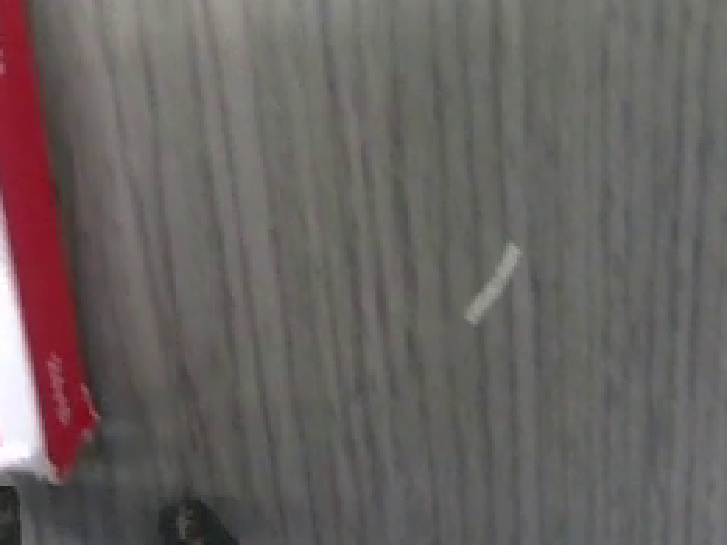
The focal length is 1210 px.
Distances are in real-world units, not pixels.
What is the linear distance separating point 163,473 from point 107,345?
1.8 cm

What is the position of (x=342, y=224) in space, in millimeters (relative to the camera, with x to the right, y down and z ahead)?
(-3, -5, 130)

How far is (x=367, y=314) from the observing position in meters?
0.134

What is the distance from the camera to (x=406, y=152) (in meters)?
0.127

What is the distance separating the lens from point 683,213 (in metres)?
0.128

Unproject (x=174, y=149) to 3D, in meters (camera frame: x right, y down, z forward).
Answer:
(-0.020, -0.013, 0.128)

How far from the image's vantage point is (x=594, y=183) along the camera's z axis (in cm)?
12.8

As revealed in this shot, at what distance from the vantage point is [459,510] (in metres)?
0.143

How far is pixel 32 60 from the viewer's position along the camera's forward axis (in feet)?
0.407

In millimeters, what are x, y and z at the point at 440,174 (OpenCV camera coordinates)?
(7, -10, 128)

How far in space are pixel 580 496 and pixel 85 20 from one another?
2.96 inches

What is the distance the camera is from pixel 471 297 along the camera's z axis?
0.133 metres

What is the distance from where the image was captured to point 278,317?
0.442ft

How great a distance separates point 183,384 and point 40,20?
44 mm

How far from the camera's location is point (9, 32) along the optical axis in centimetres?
11.8

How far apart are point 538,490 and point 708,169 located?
40 millimetres
